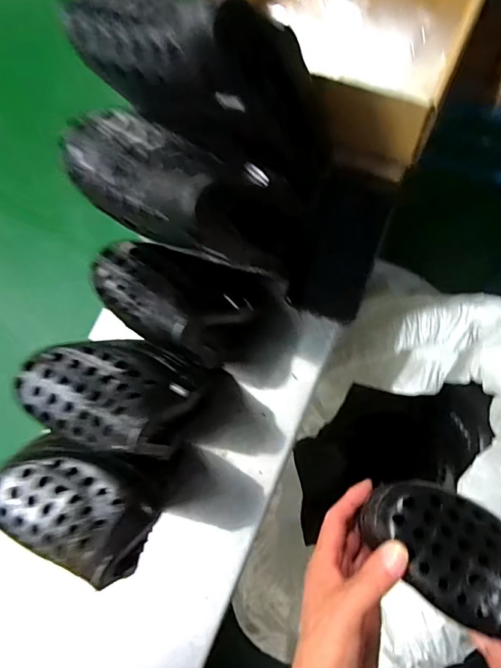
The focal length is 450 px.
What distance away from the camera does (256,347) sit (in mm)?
458

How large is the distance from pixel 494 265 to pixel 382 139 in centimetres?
81.3

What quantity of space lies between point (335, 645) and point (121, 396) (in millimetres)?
227

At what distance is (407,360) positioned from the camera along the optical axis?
23.91 inches

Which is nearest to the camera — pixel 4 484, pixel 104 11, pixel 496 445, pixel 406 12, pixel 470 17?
pixel 104 11

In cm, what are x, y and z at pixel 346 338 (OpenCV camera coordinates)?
(13.1, 0.6, 59.0)

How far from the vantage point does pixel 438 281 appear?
1.165m

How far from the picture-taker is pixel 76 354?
0.361m

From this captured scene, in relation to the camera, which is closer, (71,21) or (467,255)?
(71,21)

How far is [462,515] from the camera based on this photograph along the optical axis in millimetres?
324

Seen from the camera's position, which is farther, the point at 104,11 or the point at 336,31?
the point at 336,31

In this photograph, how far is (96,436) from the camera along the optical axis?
338 millimetres

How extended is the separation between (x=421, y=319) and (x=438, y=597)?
340 mm

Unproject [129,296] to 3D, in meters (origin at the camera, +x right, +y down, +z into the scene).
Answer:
(-0.098, -0.032, 0.385)

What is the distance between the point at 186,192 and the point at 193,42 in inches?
3.60

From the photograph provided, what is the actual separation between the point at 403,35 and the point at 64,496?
1.821 ft

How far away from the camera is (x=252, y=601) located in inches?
23.70

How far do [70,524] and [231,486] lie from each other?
6.11 inches

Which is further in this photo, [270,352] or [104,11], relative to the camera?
[270,352]

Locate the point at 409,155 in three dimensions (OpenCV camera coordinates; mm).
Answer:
(168, -188, 446)

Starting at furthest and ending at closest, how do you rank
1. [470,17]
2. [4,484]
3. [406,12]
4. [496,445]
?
[496,445] → [406,12] → [470,17] → [4,484]

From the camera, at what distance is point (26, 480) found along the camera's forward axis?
1.124 feet

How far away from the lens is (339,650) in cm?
30.6
